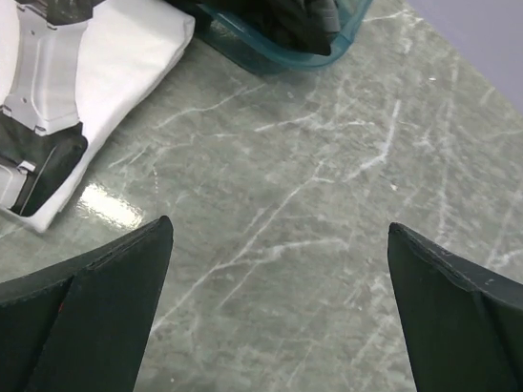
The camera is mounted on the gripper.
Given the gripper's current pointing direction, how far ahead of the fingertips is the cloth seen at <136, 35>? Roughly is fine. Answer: 0.21 metres along the approach axis.
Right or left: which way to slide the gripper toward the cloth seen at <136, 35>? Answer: Looks like left.
